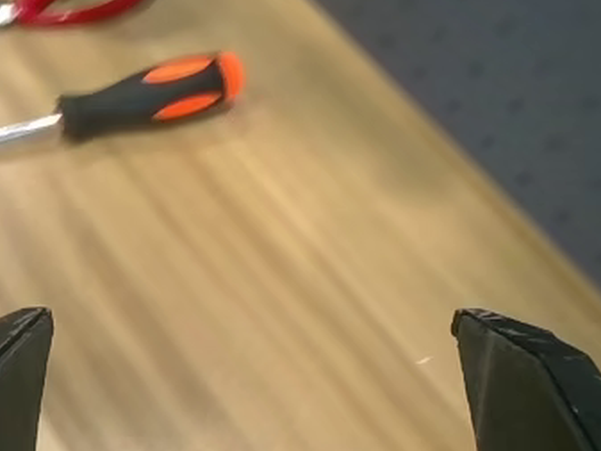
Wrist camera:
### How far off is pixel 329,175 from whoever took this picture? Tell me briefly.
From where the picture was taken, pixel 329,175 is about 334 mm away.

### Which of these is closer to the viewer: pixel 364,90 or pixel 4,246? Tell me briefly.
Comparing pixel 364,90 and pixel 4,246, the smaller distance from the camera belongs to pixel 4,246.

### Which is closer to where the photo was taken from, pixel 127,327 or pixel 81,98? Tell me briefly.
In the depth comparison of pixel 127,327 and pixel 81,98, the closer one is pixel 127,327.

